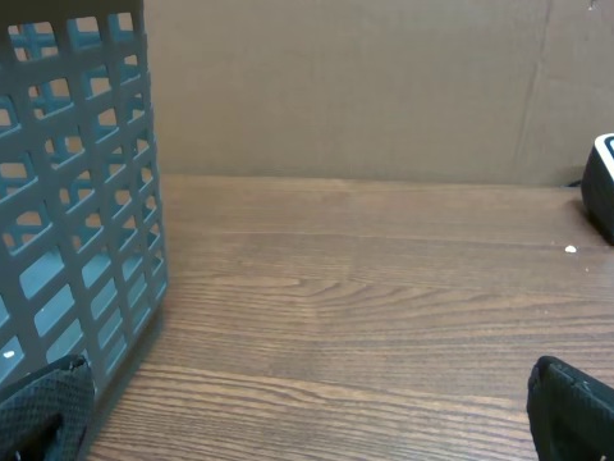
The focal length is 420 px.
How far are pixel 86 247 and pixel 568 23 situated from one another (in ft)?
1.855

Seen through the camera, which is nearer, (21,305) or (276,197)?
(21,305)

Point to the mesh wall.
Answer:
(50,154)

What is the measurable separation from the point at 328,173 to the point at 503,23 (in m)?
0.295

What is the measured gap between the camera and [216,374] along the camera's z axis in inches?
12.19

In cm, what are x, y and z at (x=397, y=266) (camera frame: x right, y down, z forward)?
(9.1, 3.7, 42.3)

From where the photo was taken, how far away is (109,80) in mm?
221

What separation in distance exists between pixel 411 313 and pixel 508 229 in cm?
19.7

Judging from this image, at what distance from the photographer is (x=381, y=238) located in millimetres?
471

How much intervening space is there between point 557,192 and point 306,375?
1.469ft

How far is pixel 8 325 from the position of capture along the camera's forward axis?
0.166m

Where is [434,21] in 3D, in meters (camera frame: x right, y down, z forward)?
(0.157, -0.259, 0.513)

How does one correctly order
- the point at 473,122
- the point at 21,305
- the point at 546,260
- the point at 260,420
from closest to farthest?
the point at 21,305
the point at 260,420
the point at 546,260
the point at 473,122

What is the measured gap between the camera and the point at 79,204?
0.203 meters

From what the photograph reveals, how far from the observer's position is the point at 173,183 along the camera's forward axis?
629mm

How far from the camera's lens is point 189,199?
58.1cm

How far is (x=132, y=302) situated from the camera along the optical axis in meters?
0.274

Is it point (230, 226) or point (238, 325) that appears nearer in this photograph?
point (238, 325)
